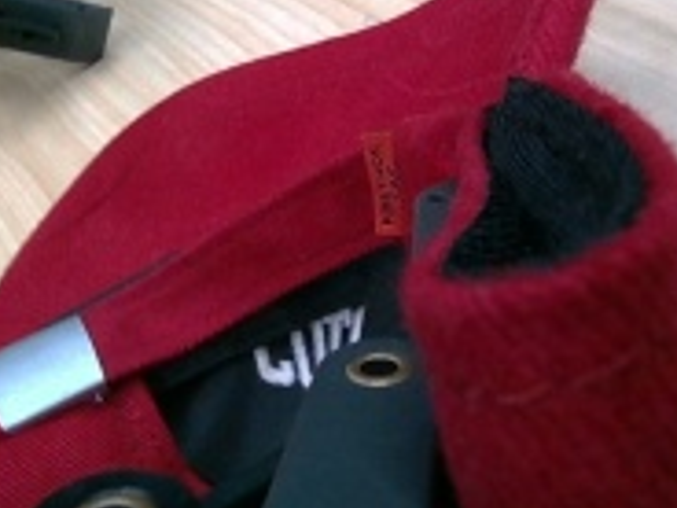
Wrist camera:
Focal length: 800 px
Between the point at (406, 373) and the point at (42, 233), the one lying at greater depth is the point at (42, 233).
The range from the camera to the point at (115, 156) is 25.6 cm.
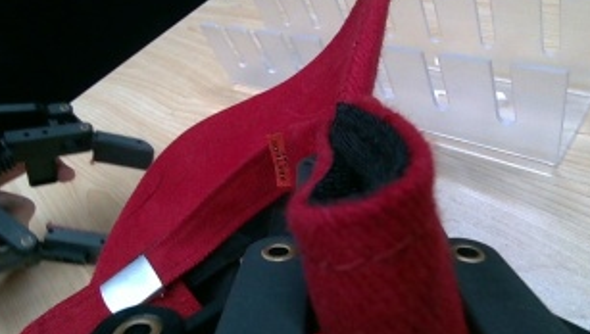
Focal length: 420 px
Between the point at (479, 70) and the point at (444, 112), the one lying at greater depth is the point at (444, 112).
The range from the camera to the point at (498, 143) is 24.2 cm.
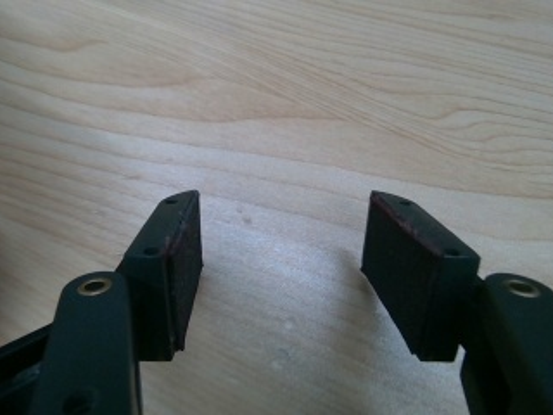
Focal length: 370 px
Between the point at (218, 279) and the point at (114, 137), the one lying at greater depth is the point at (114, 137).
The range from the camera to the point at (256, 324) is 10.2 cm.
